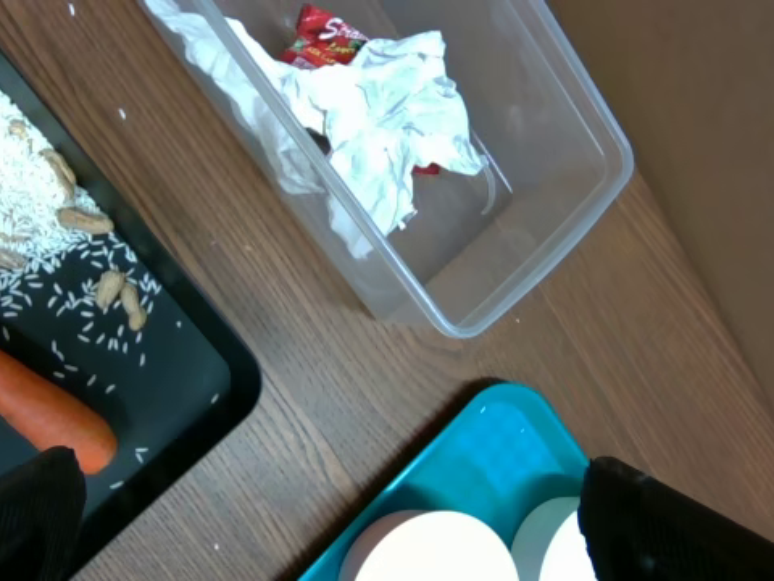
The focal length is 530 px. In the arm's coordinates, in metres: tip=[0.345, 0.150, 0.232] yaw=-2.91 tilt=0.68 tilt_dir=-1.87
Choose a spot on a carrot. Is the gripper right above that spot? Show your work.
Carrot: at (54, 420)
Going straight down, the gripper lands at: (183, 389)
Offset right in the image ≈ -0.067 m
Offset up in the image ≈ -0.013 m
Image right, in the arm's axes = (cos(yaw), sin(yaw)) = (cos(-2.91), sin(-2.91)) = (-0.973, -0.230)
Image up, in the arm's axes = (-sin(yaw), cos(yaw)) = (0.230, -0.973)
Move = offset right × image right + offset up × image up = -0.067 × (-0.973, -0.230) + (-0.013) × (0.230, -0.973) = (0.062, 0.028) m
Target = tip + move = (0.345, 0.150) + (0.062, 0.028) = (0.407, 0.178) m
Length of the move = √(0.062² + 0.028²) = 0.068 m
Lined up (within 0.02 m)? 0.068 ≥ 0.02, so no
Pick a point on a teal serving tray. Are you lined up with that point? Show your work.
Teal serving tray: at (502, 462)
Going straight down, the gripper lands at: (183, 389)
Offset right in the image ≈ 0.234 m
Offset up in the image ≈ -0.059 m
Image right, in the arm's axes = (cos(yaw), sin(yaw)) = (cos(-2.91), sin(-2.91)) = (-0.973, -0.230)
Image up, in the arm's axes = (-sin(yaw), cos(yaw)) = (0.230, -0.973)
Move = offset right × image right + offset up × image up = 0.234 × (-0.973, -0.230) + (-0.059) × (0.230, -0.973) = (-0.241, 0.004) m
Target = tip + move = (0.345, 0.150) + (-0.241, 0.004) = (0.104, 0.154) m
Length of the move = √((-0.241)² + 0.004²) = 0.241 m
Lined up (within 0.02 m)? 0.241 ≥ 0.02, so no
